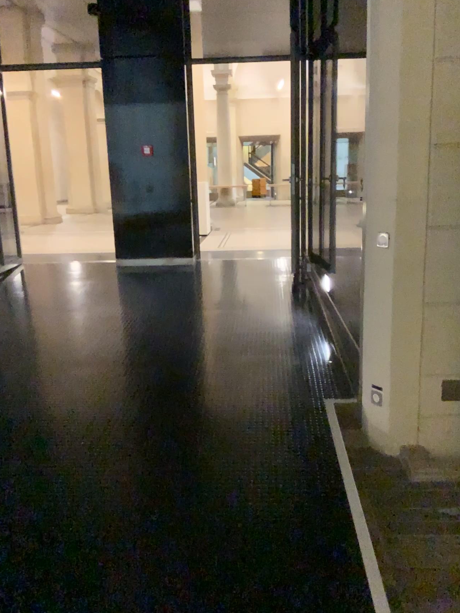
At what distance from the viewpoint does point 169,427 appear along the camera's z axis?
3257 millimetres

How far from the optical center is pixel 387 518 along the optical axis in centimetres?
260

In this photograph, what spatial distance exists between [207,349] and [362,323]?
1442 millimetres

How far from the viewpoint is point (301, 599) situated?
2009 mm

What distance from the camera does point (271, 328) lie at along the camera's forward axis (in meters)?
4.77

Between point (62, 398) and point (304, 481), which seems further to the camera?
point (62, 398)

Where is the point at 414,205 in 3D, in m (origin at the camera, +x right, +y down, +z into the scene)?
(0.93, -0.51, 2.88)

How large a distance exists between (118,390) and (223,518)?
150 cm

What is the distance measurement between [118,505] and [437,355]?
1797 millimetres

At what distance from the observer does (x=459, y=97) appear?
2769 mm

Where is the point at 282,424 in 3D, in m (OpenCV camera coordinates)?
(0.30, 0.67, 3.25)

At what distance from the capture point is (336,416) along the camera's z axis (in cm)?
335

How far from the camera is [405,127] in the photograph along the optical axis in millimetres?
2806

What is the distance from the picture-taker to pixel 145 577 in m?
2.14

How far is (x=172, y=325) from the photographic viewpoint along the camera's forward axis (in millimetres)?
4941

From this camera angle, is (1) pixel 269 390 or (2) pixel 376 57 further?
(1) pixel 269 390

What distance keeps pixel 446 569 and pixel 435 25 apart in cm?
241

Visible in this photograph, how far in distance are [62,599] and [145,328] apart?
2.97 meters

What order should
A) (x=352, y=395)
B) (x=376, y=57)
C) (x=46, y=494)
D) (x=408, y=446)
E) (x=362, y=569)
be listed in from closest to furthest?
(x=362, y=569)
(x=46, y=494)
(x=376, y=57)
(x=408, y=446)
(x=352, y=395)

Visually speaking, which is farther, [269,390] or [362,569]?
[269,390]

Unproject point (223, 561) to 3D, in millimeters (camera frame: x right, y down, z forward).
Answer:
(-25, 973, 2205)

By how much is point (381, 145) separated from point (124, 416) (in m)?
2.09

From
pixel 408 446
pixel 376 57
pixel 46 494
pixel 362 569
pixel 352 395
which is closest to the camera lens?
pixel 362 569
